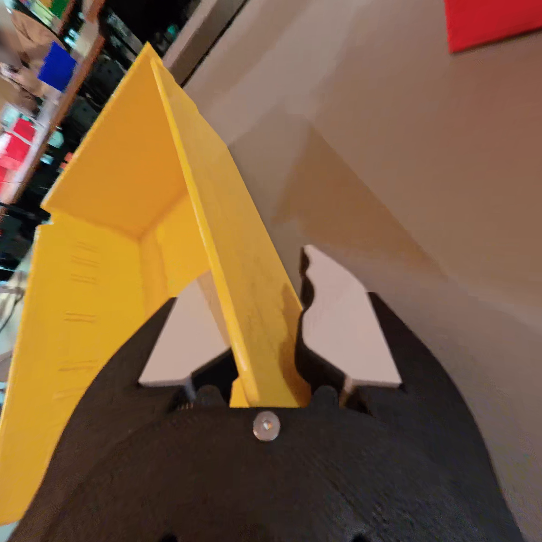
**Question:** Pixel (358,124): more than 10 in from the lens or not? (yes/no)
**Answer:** no

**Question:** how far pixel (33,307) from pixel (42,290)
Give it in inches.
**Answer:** 0.7 in

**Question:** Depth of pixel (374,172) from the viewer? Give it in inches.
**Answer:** 6.5 in

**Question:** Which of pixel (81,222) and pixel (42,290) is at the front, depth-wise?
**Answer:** pixel (42,290)

